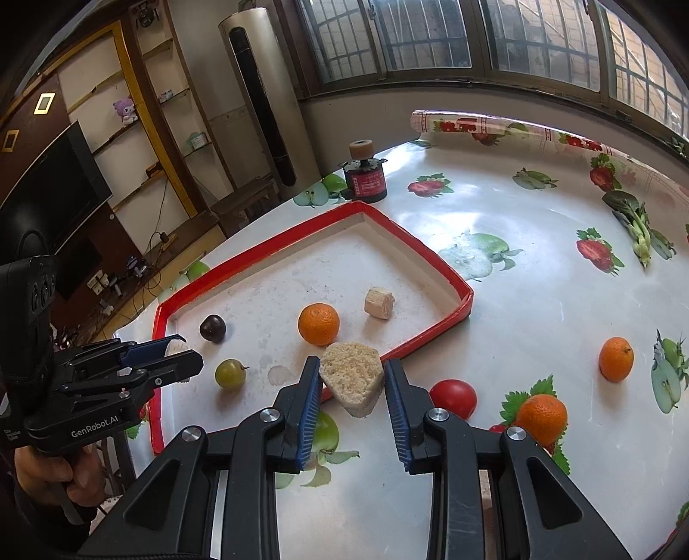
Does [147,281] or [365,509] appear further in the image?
[147,281]

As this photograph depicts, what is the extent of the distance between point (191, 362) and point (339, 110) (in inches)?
74.76

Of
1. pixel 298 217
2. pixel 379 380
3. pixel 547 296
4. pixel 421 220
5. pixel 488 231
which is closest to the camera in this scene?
pixel 379 380

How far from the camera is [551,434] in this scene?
0.109 metres

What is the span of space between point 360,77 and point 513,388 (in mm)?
1932

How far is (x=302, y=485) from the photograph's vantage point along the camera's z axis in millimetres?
148

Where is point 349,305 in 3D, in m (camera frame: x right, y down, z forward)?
(-0.002, 0.008, 0.247)

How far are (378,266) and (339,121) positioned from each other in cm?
180.0

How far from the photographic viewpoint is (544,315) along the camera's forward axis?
7.46 inches

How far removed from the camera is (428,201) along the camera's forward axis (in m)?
0.348

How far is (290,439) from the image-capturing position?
71 millimetres

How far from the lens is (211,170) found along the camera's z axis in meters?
1.659

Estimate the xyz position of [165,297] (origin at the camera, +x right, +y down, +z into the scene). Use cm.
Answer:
(-26.1, 0.0, 30.6)

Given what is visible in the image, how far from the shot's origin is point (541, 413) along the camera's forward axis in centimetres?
11.9

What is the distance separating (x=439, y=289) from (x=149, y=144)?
6.983ft

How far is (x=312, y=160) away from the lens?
1.858 m

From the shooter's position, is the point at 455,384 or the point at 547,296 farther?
the point at 547,296

